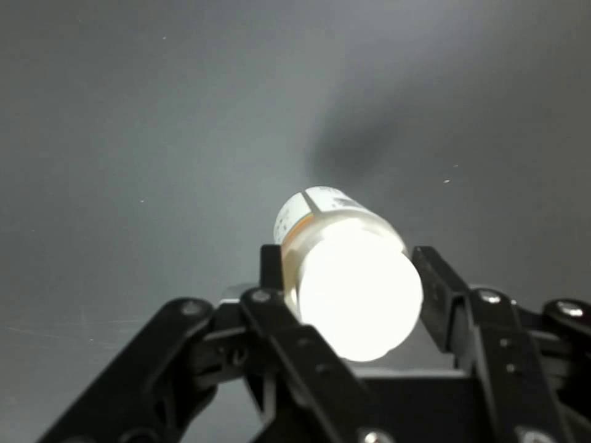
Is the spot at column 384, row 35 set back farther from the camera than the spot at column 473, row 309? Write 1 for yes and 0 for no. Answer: 1
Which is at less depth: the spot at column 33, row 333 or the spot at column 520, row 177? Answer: The spot at column 520, row 177.
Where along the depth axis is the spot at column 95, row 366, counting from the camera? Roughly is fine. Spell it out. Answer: Four hundred twenty-one millimetres.
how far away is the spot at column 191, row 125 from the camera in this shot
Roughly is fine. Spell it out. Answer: Three hundred fifty-four millimetres.
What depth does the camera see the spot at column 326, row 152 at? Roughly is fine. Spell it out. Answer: Three hundred forty-eight millimetres.
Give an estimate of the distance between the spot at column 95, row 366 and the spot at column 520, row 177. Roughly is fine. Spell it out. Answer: Four hundred two millimetres.
